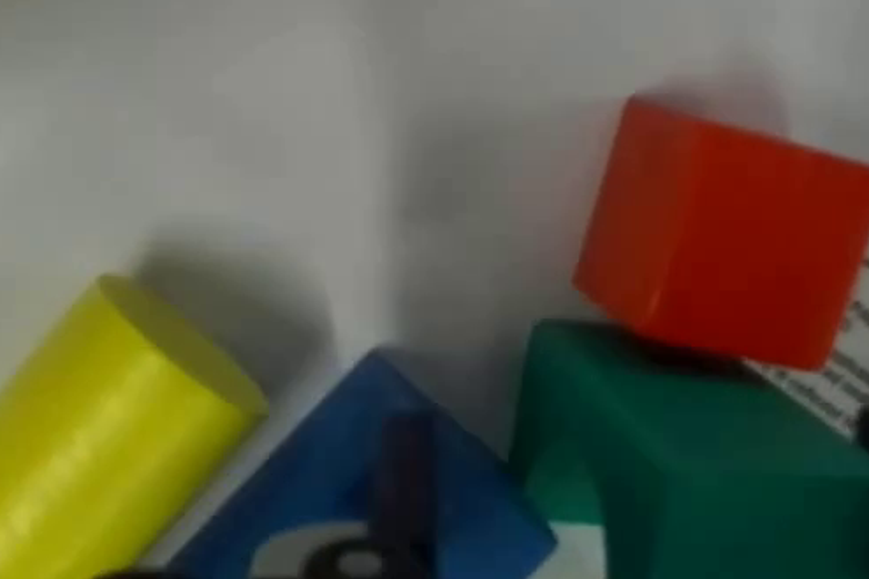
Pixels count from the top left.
The red block at 734,219 is roughly 1.5 inches across.
The camera is separated from the red block at 734,219 by 6.6 inches.
The red block at 734,219 and the yellow block at 124,412 sit about 3.2 inches from each other.
